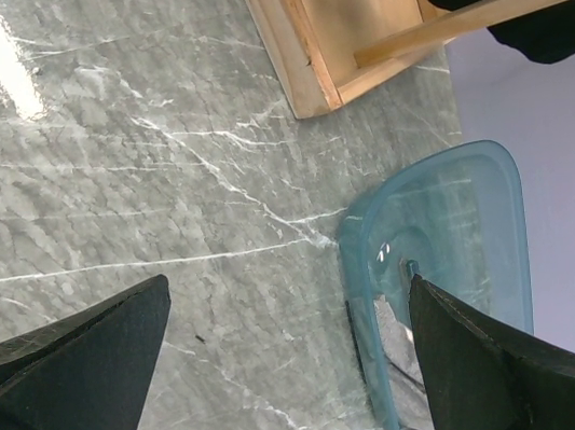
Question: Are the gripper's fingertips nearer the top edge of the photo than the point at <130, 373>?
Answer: yes

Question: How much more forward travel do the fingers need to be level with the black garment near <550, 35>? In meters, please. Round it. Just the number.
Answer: 0.29

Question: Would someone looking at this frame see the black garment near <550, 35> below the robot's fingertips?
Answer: no

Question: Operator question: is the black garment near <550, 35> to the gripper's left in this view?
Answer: no

